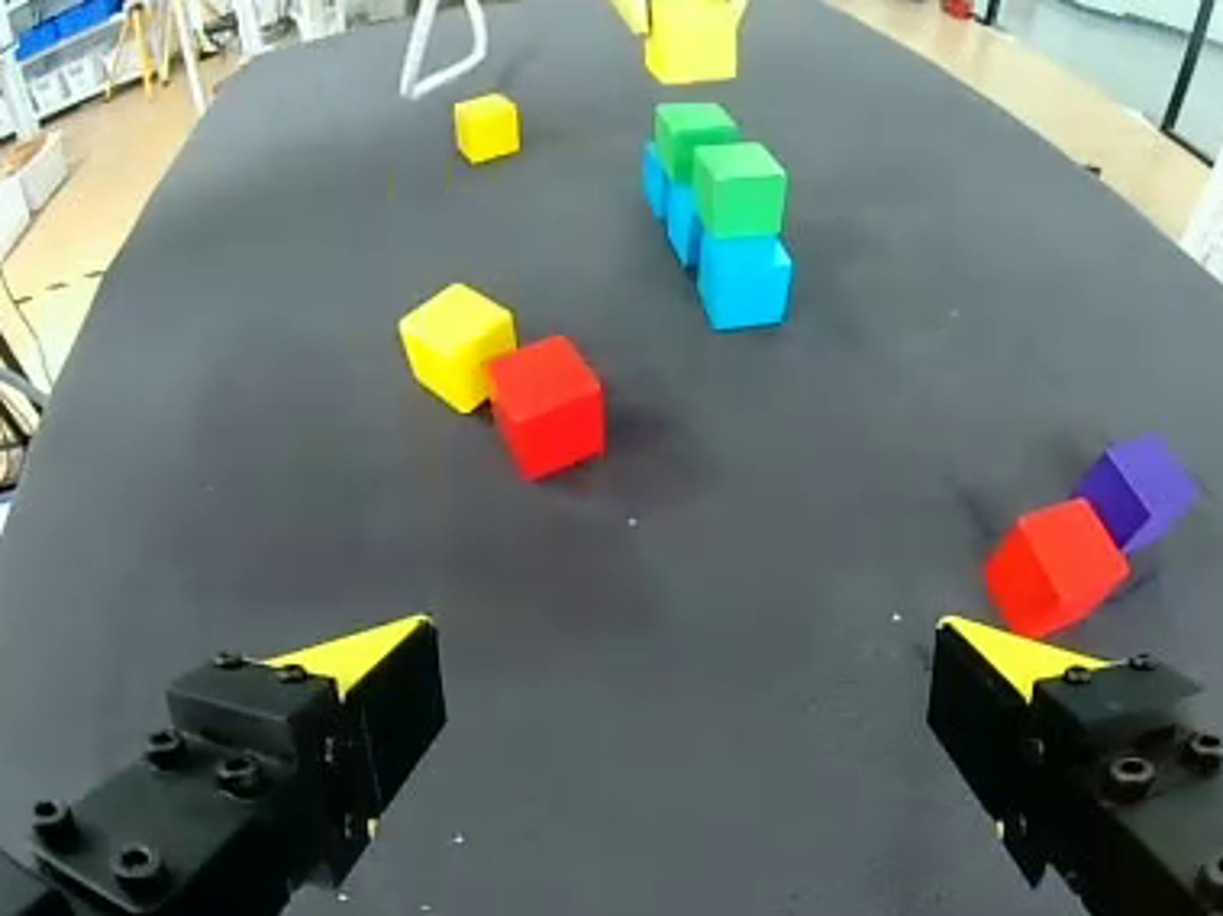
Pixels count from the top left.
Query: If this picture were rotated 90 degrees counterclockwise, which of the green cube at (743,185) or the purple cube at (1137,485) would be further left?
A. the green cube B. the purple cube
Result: A. the green cube
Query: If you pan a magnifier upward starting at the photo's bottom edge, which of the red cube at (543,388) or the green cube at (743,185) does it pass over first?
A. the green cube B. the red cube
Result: B. the red cube
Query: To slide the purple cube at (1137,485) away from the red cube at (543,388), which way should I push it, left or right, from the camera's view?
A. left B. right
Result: B. right
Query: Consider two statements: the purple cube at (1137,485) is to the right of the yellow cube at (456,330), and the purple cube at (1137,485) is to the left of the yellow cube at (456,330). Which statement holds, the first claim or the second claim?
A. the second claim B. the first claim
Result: B. the first claim
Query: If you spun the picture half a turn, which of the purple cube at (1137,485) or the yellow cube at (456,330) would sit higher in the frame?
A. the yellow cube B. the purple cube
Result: B. the purple cube
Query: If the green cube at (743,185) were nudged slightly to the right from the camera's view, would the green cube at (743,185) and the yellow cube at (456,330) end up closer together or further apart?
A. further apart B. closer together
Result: A. further apart
